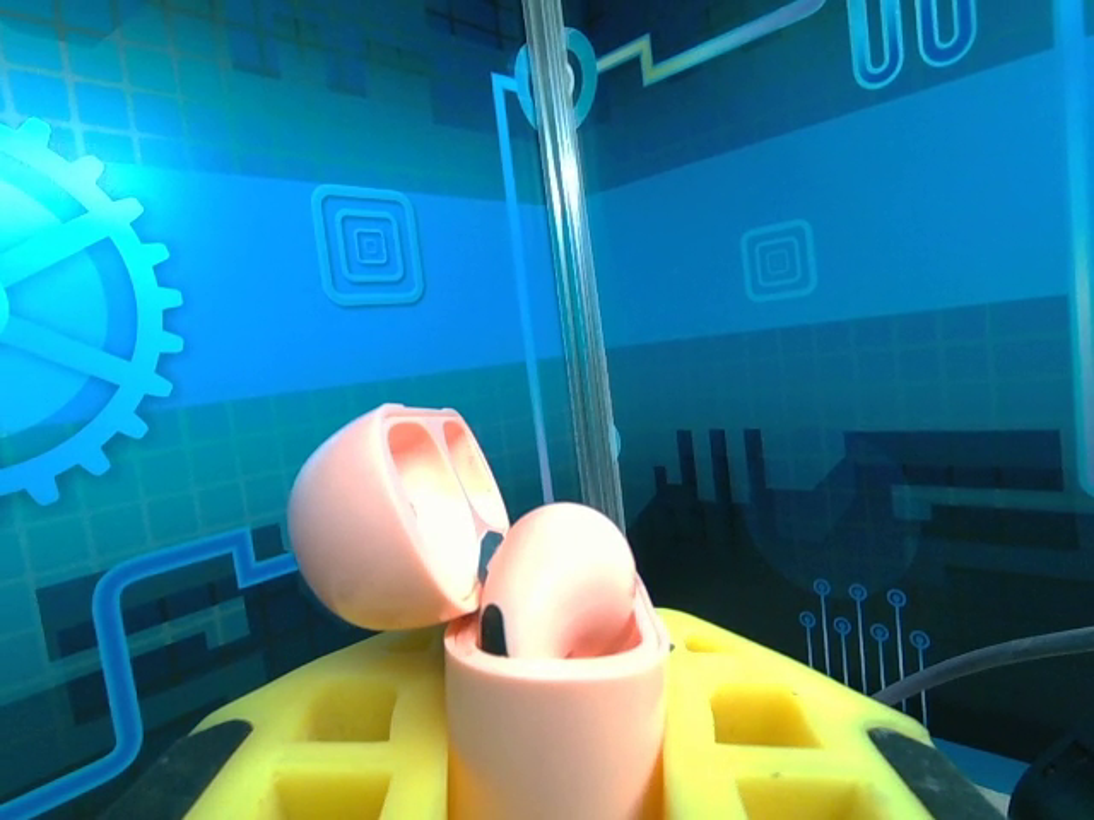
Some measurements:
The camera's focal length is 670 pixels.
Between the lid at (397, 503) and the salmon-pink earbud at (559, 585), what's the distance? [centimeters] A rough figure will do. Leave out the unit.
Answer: 2
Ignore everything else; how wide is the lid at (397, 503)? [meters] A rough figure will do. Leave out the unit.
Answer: 0.02
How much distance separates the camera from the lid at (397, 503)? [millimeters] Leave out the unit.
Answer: 63
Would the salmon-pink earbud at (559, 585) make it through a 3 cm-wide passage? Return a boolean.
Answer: True
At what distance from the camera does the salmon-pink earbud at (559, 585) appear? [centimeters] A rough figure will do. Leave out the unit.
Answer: 6
